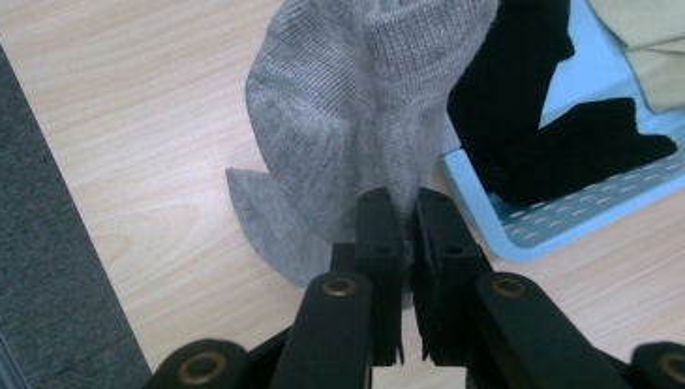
How far is the point at (552, 130) from the point at (573, 62) in centimetres?
=> 5.2
How far would I have to move to get from the point at (141, 115) to the point at (44, 326) in a straight line in centimetres?
=> 94.2
Depth of the point at (625, 311) from the viewer in centimetres?
=> 28.6
Pick the nearer of the point at (563, 10) and the point at (44, 326).
=> point at (563, 10)
The point at (10, 207): less than 200 cm from camera?
=> yes
Let me know the depth of the point at (552, 130). Report lengths in centimetres.
=> 27.2
